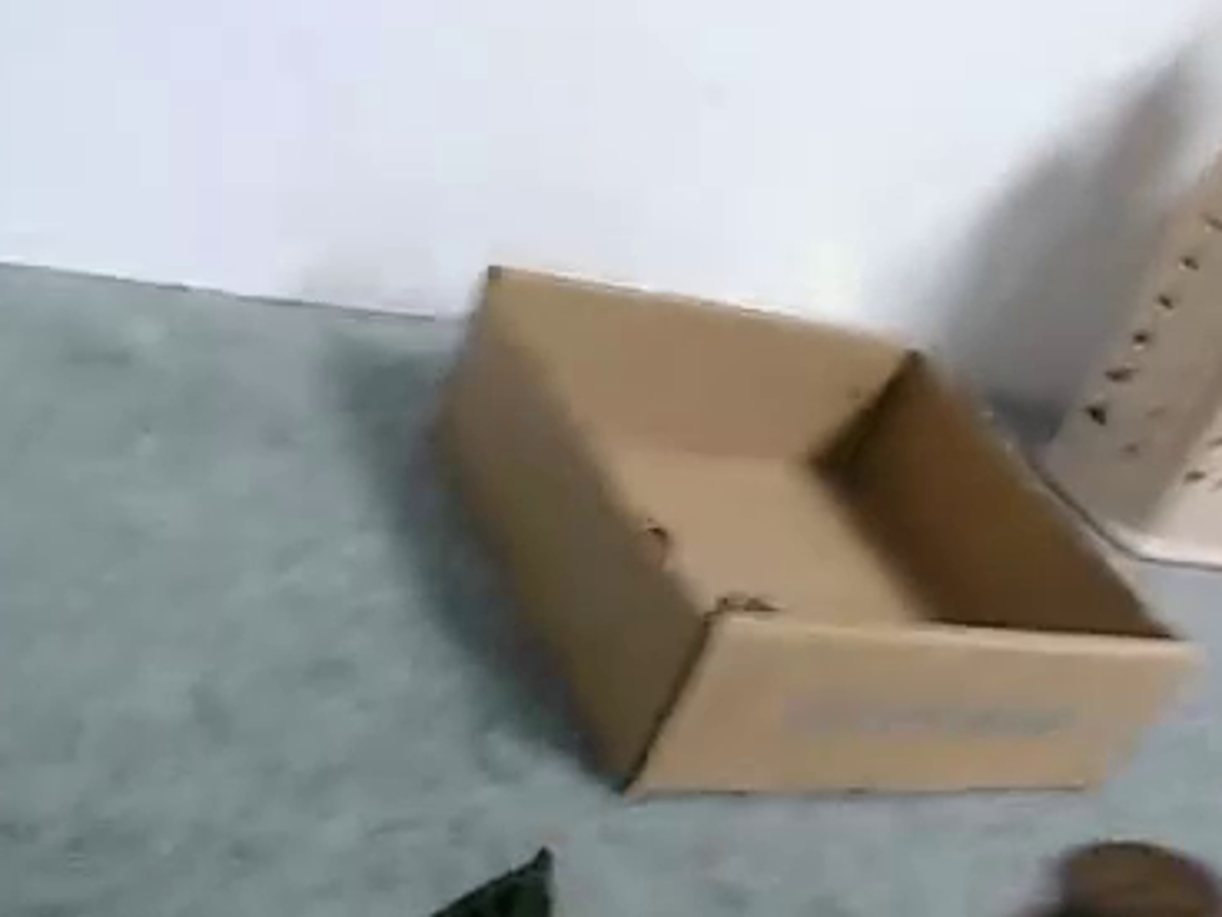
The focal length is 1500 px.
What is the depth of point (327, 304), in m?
0.48
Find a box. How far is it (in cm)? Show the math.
Position in the image: (791, 573)
Opposite edges: (476, 513), (1164, 630)
Size in the image = √((1164 − 476)² + (630 − 513)²) = 698 px
True size ≈ 18.5 cm
Distance = focal length × true size / size in the image = 1500 × 18.5 / 698 = 39.8 cm
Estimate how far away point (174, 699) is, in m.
0.30
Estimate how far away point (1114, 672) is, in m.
0.38
